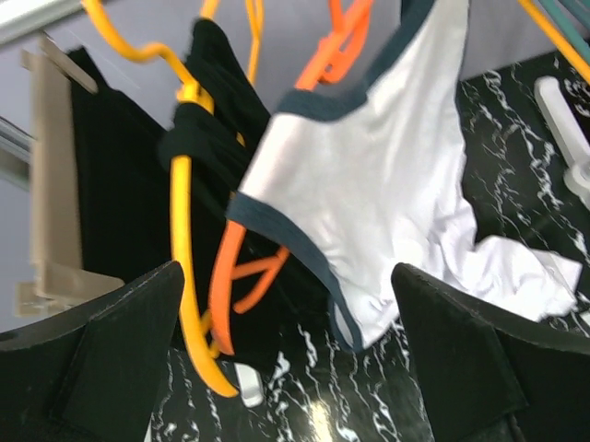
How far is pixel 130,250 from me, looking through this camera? From the viewpoint of this photo, pixel 130,250 is 26.4cm away.
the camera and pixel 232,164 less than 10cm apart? no
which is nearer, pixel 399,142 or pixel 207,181 Between pixel 207,181 and pixel 399,142, the nearer to the camera turns out to be pixel 207,181.
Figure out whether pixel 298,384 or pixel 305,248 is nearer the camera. Between pixel 305,248 and pixel 298,384, the lens is nearest to pixel 305,248.
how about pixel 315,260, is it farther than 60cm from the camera no
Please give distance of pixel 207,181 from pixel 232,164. Going straight from pixel 207,181 to pixel 232,164 covers 2.2cm.
